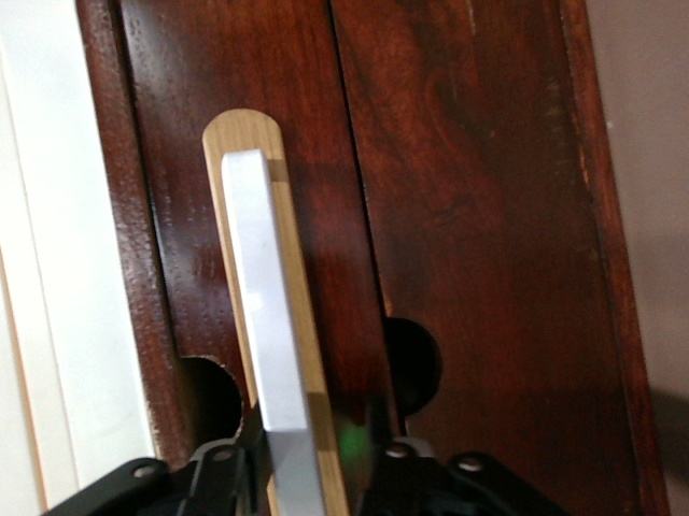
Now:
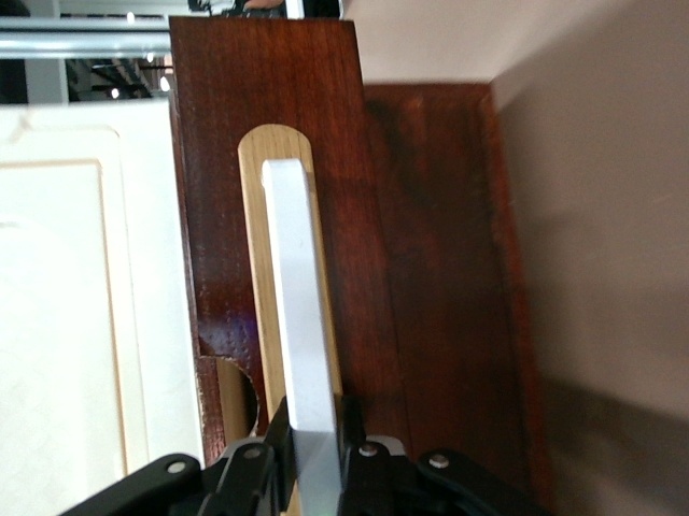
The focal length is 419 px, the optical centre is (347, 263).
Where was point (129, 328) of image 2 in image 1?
[42, 340]
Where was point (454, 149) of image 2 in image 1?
[519, 46]
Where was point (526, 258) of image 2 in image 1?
[637, 206]
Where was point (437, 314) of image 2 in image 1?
[502, 296]
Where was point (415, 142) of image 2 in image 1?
[459, 37]
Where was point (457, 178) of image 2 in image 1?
[524, 91]
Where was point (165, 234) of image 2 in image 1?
[85, 196]
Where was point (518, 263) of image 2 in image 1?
[620, 215]
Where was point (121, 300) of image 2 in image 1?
[25, 299]
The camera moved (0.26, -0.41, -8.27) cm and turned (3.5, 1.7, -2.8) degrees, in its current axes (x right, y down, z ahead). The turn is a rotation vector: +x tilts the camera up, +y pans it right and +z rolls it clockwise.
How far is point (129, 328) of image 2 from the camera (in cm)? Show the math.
Same point in image 1: (42, 340)
Lens distortion: small
Corrected for the turn = (42, 340) rotated by (-3.5, -1.7, 2.8) degrees = (14, 353)
Disparity in x = 14 - 129 = -115 px
Pixels from centre = 14 - 347 = -333 px
Depth = (focal length × move right - pixels from centre × move ahead) / disparity = (419 × 0.26 - (-333) × (-8.27)) / (-115) = (108.94 - 2753.91) / (-115) = -2644.97 / (-115) = 23.0 cm
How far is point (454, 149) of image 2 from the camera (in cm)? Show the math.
Same point in image 1: (519, 46)
Lens distortion: small
Corrected for the turn = (519, 46) rotated by (-3.5, -1.7, 2.8) degrees = (509, 88)
Disparity in y = 88 - 149 = -61 px
Pixels from centre = 88 - 263 = -175 px
Depth = (focal length × move down - pixels from centre × move ahead) / disparity = (419 × (-0.41) - (-175) × (-8.27)) / (-61) = (-171.79 - 1447.25) / (-61) = -1619.04 / (-61) = 26.5 cm
